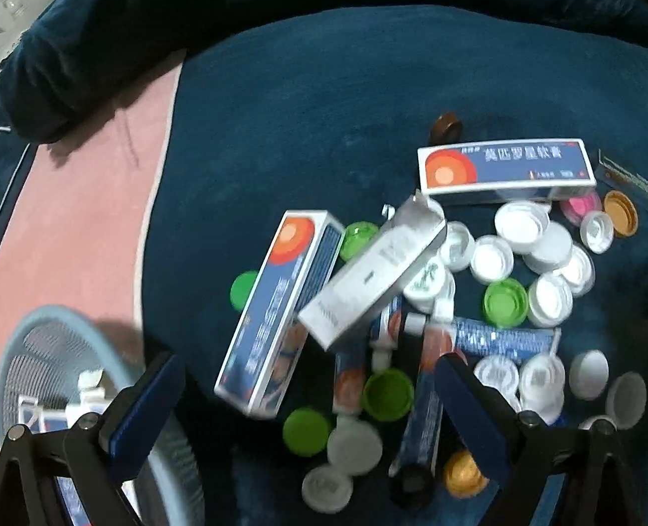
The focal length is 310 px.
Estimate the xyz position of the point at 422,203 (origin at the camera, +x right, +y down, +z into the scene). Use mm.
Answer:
(53, -32, 157)

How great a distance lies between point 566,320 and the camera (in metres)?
0.155

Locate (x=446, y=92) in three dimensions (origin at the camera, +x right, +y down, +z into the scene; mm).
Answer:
(118, -163, 244)

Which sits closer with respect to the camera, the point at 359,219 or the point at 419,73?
the point at 359,219

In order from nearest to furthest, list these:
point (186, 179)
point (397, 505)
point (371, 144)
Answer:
1. point (397, 505)
2. point (371, 144)
3. point (186, 179)

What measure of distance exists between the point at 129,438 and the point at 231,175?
24.0 cm

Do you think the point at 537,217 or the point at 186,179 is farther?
the point at 186,179

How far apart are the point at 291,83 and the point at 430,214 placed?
0.236 m

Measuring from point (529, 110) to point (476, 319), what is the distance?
21.4cm

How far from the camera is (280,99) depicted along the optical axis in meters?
0.285

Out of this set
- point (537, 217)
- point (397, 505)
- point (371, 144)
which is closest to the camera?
point (397, 505)

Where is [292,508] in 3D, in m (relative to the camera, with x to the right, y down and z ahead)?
(-0.019, 0.159, 0.152)

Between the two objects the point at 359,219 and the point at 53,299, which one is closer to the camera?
the point at 359,219

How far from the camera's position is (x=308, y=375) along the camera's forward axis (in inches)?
7.27

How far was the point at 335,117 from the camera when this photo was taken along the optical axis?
0.851 feet

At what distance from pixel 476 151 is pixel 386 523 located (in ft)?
0.813

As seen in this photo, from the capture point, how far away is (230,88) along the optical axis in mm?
314

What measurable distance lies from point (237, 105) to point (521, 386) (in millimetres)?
358

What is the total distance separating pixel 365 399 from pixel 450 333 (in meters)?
0.061

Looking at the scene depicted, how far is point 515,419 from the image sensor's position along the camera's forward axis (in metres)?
0.063

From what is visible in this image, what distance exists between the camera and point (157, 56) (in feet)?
1.160

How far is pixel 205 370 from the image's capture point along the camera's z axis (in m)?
0.199

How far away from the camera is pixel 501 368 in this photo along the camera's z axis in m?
0.147
